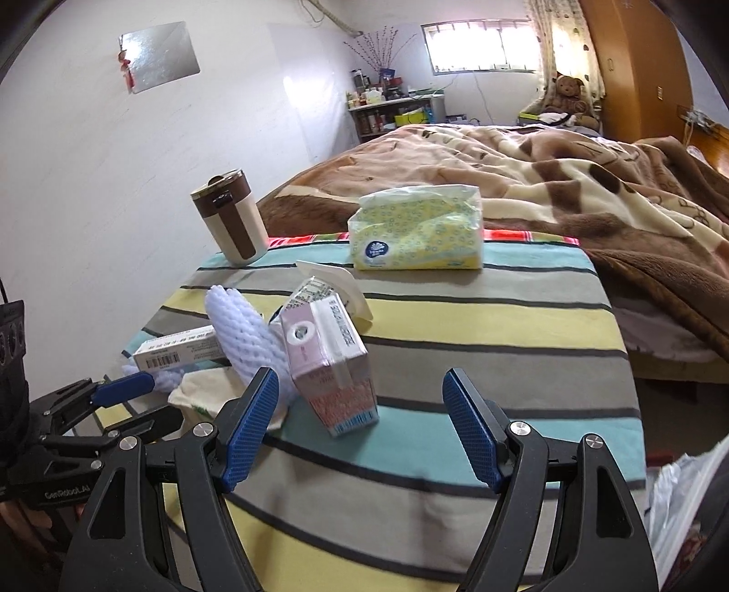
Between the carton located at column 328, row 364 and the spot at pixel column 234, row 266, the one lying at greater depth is the spot at pixel column 234, row 266.
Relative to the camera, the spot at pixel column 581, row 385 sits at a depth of 13.7 cm.
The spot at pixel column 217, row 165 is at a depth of 113.4 cm.
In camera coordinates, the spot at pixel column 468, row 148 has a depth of 78.1 cm.
